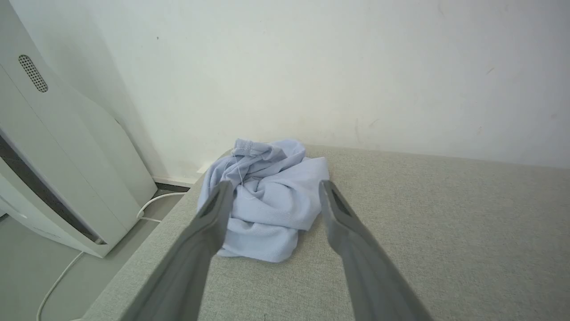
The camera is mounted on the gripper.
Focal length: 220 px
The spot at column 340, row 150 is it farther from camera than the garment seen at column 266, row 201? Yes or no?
yes

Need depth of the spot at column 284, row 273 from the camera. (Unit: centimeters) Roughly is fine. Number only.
23

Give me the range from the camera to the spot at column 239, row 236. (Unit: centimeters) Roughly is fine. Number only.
24

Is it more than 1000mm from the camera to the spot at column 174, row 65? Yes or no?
no

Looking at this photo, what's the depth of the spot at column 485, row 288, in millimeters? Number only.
193

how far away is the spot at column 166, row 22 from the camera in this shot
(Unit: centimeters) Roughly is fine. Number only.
56

